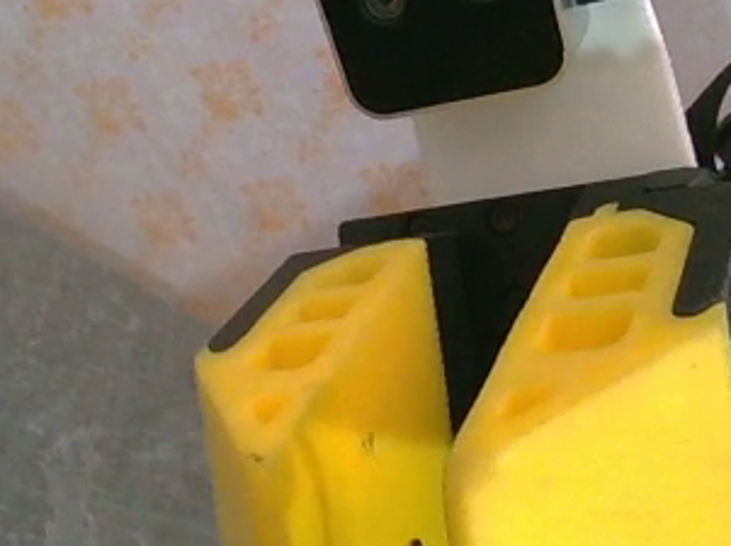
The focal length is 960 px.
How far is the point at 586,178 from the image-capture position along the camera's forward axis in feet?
0.573

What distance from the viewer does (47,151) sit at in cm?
74.8

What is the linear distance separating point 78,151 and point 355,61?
606 millimetres

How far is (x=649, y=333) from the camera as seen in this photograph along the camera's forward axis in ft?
0.348

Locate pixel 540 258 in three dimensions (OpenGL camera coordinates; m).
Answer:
(0.031, 0.003, -0.170)

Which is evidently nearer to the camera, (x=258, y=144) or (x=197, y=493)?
(x=197, y=493)

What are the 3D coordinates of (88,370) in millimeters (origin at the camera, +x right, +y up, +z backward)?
(-184, -65, -645)

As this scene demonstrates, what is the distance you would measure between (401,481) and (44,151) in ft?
2.213

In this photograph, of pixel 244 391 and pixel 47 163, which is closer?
pixel 244 391

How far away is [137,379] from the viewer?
25.94 inches

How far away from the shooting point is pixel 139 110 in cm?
71.7

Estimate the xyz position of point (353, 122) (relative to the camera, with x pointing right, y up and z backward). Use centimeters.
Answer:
(-0.8, 10.8, -68.6)

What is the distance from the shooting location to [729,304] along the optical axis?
110 millimetres

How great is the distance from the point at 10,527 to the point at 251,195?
11.85 inches

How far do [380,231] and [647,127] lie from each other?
0.173 ft

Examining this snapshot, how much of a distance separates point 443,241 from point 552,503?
0.074m

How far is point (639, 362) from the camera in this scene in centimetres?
10.3

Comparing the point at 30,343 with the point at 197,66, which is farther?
the point at 197,66

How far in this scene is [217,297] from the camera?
78.0 cm

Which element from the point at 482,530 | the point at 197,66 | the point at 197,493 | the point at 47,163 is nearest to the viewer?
the point at 482,530

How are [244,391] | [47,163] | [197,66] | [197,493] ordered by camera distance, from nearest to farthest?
[244,391] → [197,493] → [197,66] → [47,163]

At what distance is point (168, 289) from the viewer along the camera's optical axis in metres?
0.781

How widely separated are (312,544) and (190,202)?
2.130ft
